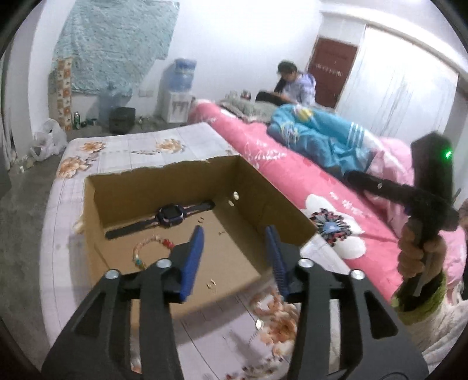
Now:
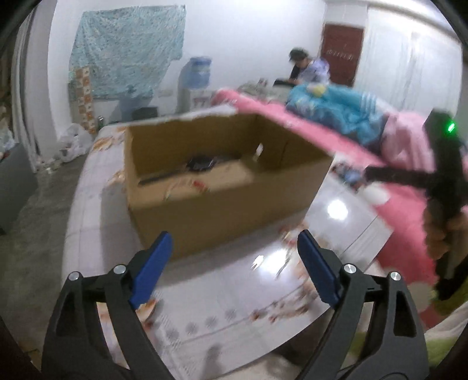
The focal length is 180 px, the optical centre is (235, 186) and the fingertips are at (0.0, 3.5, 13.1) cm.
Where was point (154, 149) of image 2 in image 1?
[120, 199]
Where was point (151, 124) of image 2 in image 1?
[115, 173]
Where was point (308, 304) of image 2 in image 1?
[275, 366]
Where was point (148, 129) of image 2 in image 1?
[112, 178]
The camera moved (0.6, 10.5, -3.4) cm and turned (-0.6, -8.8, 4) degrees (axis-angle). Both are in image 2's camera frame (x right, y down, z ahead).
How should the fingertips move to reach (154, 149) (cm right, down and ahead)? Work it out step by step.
Same point in image 1: (120, 199)
Lens distortion: too large to triangulate
Estimated depth ≈ 32.1 cm
Right of the camera ≈ -15.7 cm
Down from the camera ≈ -7.2 cm
Offset = (right, down, depth) − fingertips = (-15.7, -7.2, 32.1) − (0.0, 3.5, 13.1) = (-15.7, -10.7, 19.0) cm
Would closing now pinch that exact spot? no
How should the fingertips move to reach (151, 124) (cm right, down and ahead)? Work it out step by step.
Same point in image 1: (115, 173)
Lens distortion: too large to triangulate
Estimated depth ≈ 29.0 cm
Right of the camera ≈ -15.4 cm
Down from the camera ≈ -11.2 cm
Offset = (right, down, depth) − fingertips = (-15.4, -11.2, 29.0) − (0.0, 3.5, 13.1) = (-15.4, -14.7, 15.9) cm
Would closing now pinch that exact spot? no
